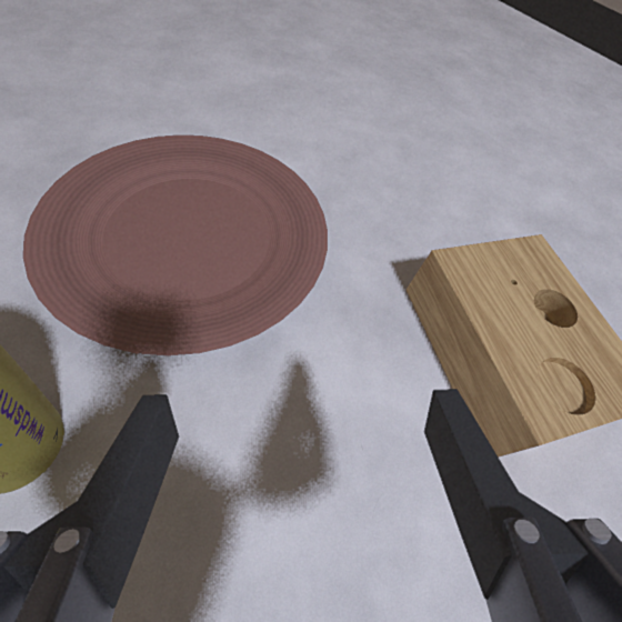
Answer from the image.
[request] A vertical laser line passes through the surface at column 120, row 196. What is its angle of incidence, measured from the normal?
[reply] Roughly 18 deg
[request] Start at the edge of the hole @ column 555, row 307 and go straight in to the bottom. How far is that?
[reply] Roughly 2.2 centimeters
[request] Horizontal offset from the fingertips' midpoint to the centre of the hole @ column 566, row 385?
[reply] Roughly 17.3 centimeters
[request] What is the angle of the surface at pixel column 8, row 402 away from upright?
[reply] Roughly 7 deg
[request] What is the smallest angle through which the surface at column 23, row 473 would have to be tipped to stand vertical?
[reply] Roughly 9 deg
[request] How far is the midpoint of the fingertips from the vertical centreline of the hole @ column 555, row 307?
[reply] Roughly 20.6 centimeters
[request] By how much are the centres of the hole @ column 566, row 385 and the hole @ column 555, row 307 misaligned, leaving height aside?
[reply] Roughly 5.7 centimeters
